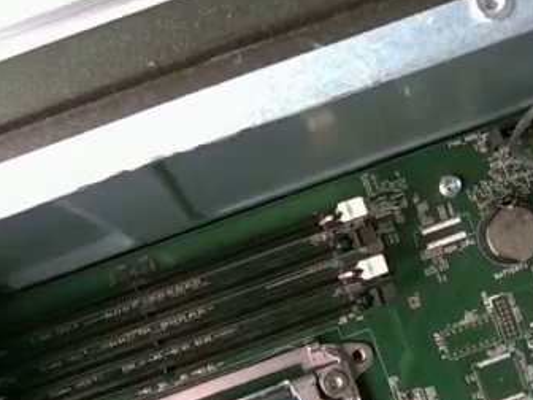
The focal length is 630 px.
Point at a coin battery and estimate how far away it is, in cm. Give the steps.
Pixel: (514, 227)
Edge pixels: (508, 206), (516, 264)
Apparent span = √((516 - 508)² + (264 - 206)²) = 59 px
Actual span ≈ 2.1 cm
Distance from the camera = focal length · actual span / apparent span = 630 · 2.1 / 59 = 22.4 cm
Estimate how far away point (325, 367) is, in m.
0.222
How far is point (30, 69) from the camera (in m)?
0.078
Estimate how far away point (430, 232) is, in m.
0.228
